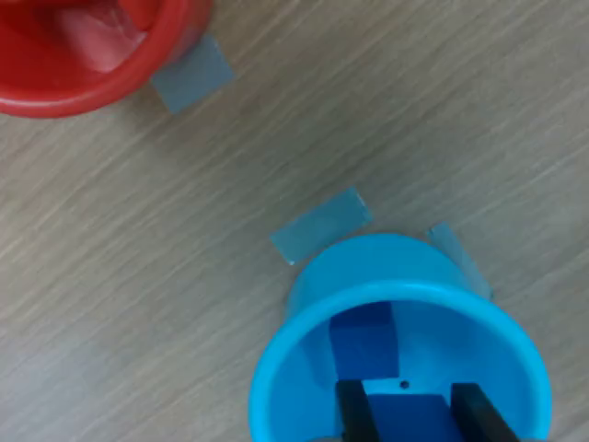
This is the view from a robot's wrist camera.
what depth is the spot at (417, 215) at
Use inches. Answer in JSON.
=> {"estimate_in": 9.5}
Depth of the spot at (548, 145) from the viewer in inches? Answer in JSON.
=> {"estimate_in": 9.1}
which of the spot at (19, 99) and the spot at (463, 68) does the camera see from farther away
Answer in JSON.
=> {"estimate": "spot at (463, 68)"}
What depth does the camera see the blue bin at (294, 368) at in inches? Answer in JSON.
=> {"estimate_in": 9.4}
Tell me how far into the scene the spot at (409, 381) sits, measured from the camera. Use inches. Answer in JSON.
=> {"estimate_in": 10.3}
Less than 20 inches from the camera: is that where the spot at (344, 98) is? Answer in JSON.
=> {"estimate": true}
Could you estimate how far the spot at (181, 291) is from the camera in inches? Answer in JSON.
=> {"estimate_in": 10.2}
